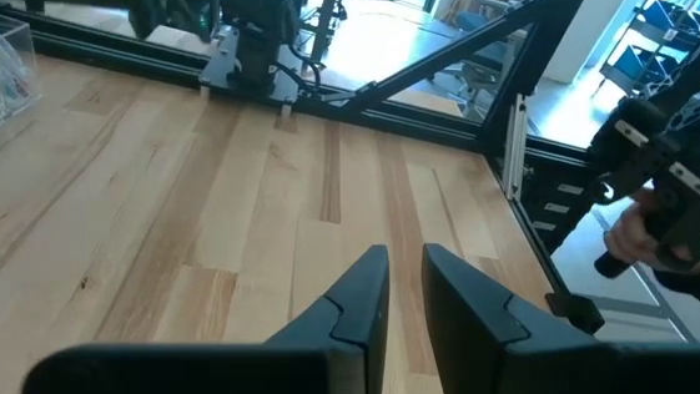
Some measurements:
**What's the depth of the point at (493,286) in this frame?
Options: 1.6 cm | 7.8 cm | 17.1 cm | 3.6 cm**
7.8 cm

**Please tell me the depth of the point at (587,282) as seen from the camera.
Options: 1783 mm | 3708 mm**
1783 mm

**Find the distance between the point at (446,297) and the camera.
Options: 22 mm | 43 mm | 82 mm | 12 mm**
82 mm

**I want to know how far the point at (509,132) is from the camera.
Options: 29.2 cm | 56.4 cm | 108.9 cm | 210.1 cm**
56.4 cm

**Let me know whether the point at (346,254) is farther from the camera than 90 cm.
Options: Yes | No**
No

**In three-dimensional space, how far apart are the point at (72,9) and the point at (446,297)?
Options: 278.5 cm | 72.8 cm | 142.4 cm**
72.8 cm

